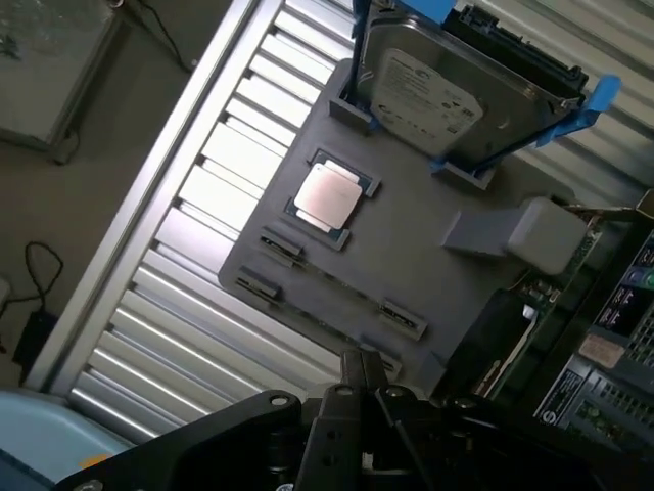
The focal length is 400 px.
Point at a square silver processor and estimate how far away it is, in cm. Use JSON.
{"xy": [328, 196], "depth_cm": 30.4}
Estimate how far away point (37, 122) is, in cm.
103.8
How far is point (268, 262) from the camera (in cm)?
32.2
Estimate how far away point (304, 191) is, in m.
0.304
